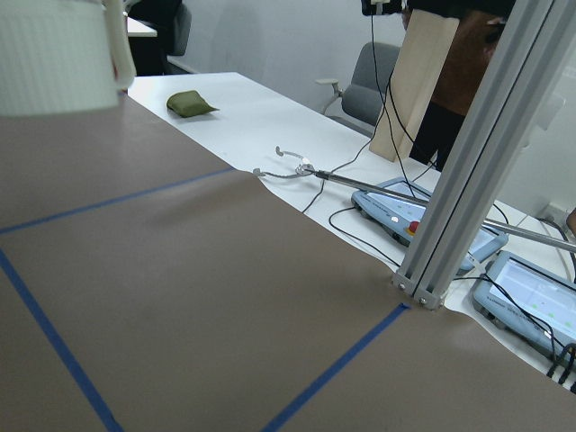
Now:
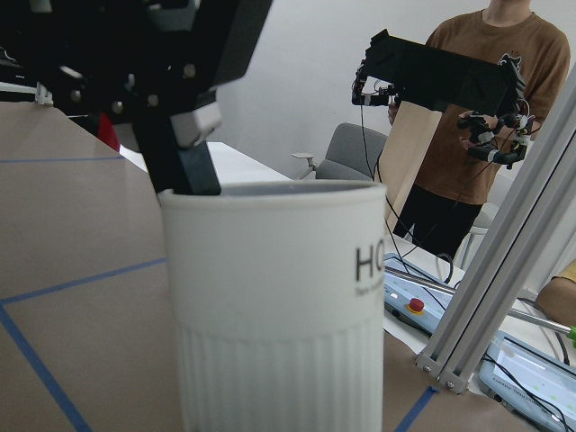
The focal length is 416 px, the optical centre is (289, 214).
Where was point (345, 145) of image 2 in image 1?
[371, 67]
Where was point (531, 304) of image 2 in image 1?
[553, 226]
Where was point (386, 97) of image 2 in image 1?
[399, 3]
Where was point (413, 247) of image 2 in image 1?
[425, 170]
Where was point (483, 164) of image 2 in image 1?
hidden
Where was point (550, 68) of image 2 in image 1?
out of view
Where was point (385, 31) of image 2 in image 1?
out of view
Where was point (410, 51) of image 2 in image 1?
out of view
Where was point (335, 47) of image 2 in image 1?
out of view
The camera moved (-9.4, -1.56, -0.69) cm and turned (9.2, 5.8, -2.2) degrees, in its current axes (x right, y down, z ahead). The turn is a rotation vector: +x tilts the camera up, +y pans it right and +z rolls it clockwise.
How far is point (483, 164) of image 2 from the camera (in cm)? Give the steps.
In image 1: hidden, so can't triangulate
Depth by eye ≈ 146.6 cm
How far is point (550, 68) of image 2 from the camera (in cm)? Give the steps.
In image 1: out of view, so can't triangulate
Depth by eye ≈ 140.1 cm
